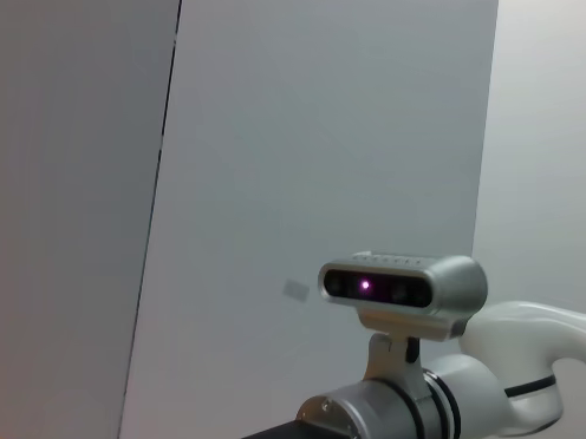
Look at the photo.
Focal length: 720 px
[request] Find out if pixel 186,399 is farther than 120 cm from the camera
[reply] No.
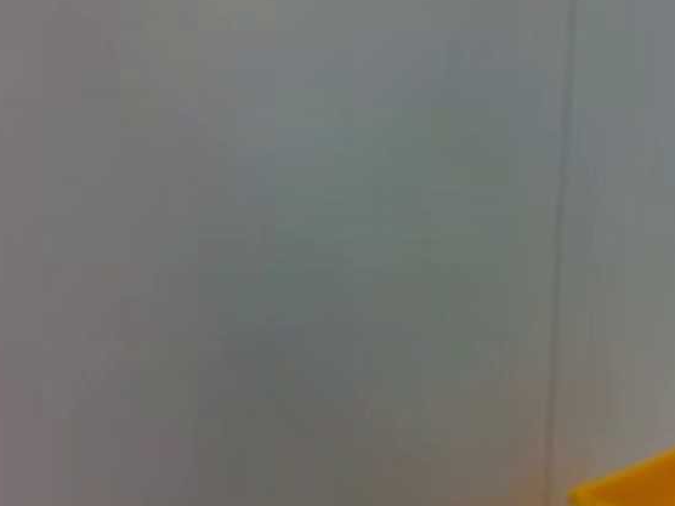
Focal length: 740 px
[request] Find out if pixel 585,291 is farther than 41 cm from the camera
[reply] Yes.
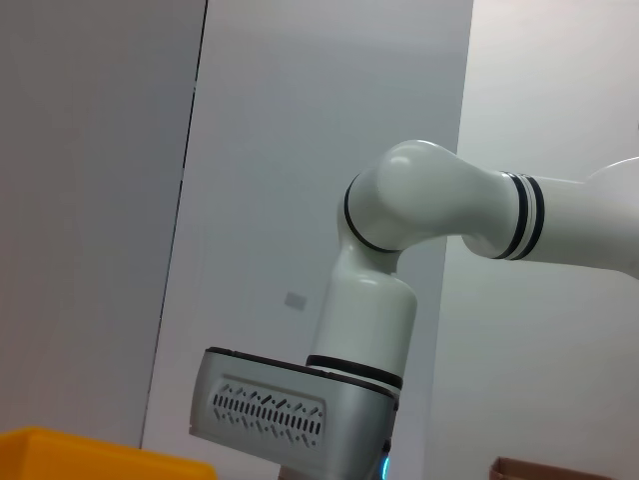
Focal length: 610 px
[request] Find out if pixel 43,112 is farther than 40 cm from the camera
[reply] Yes.
